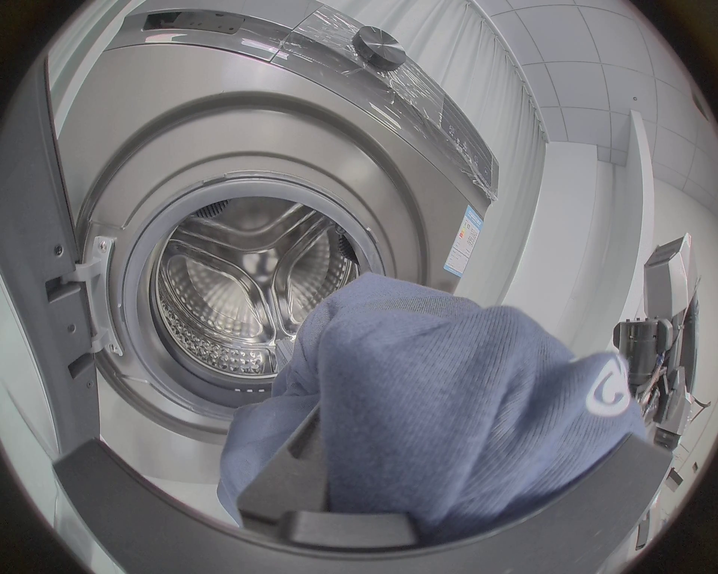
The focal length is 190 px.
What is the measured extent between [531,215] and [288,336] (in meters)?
2.69

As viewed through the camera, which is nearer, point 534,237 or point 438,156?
point 438,156

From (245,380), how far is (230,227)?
0.32 m

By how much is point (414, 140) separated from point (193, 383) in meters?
0.41

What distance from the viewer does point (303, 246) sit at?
0.47 metres

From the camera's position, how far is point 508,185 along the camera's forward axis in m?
1.23

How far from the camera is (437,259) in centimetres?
27.3

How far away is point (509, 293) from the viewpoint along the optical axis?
1.91 m

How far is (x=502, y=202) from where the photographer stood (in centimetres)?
124.5

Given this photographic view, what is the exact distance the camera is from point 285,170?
151mm

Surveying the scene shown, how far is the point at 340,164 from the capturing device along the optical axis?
169mm

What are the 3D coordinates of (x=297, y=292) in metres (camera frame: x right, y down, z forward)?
(-0.167, 0.015, 0.517)

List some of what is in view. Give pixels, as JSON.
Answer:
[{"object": "blue garment", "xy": [449, 403]}]

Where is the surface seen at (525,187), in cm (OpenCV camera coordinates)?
(165.8, -99.7, 142.0)

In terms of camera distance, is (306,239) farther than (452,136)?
Yes

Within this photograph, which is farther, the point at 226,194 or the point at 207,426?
the point at 207,426

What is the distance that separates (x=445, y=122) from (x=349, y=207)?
0.566 feet

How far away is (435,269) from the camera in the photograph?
27.9cm
